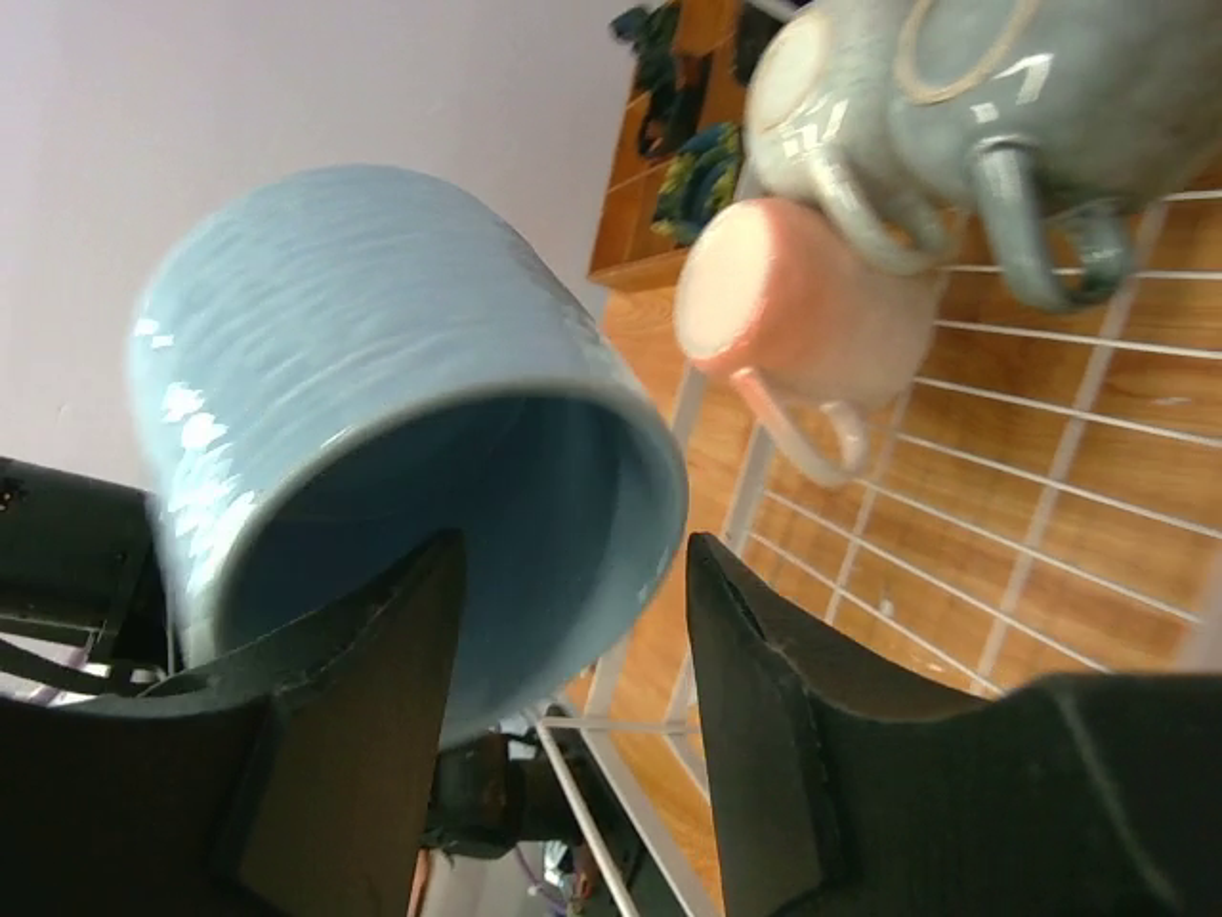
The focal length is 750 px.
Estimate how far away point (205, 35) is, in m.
0.653
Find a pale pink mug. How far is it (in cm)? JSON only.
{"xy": [783, 314], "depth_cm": 30.6}
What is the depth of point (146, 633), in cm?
25.6
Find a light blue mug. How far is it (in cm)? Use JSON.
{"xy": [367, 373], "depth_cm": 10.7}
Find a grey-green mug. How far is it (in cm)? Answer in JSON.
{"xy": [1051, 115], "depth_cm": 21.8}
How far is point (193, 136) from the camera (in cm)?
66.6
